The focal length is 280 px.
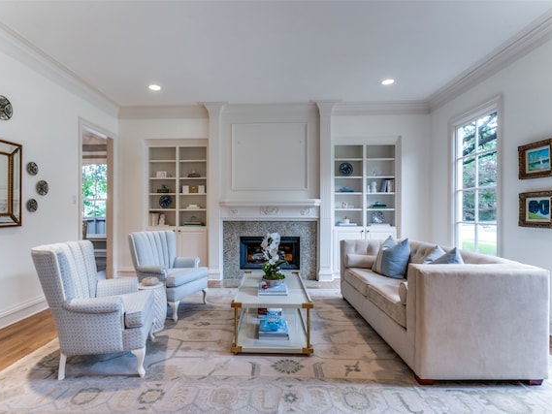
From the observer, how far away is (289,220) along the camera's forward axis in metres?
4.82

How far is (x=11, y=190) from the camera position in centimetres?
279

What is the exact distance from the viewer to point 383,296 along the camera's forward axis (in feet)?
7.92

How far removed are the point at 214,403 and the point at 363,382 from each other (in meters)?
0.99

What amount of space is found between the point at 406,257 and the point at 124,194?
179 inches

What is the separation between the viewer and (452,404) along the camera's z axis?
5.62ft

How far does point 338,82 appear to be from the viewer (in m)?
3.95

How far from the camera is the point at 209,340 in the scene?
2.49 metres

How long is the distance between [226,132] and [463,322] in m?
4.16

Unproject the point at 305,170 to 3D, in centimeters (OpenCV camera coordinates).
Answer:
(50, -64, 482)

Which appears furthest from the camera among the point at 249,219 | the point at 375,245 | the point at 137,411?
the point at 249,219

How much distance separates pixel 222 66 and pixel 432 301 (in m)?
3.31

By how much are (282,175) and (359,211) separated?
159 cm

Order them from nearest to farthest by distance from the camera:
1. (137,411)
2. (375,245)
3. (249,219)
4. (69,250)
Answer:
(137,411) → (69,250) → (375,245) → (249,219)

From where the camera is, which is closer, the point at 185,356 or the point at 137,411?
the point at 137,411

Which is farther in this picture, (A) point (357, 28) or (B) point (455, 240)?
(B) point (455, 240)

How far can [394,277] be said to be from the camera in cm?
301

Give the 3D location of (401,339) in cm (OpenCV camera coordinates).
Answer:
(93, 99, 210)

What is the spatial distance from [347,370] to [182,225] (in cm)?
386

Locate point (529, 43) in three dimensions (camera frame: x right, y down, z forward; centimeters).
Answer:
(256, -166, 289)

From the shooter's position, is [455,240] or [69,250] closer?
[69,250]

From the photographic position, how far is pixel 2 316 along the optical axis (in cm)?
269

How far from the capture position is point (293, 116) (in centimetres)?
480
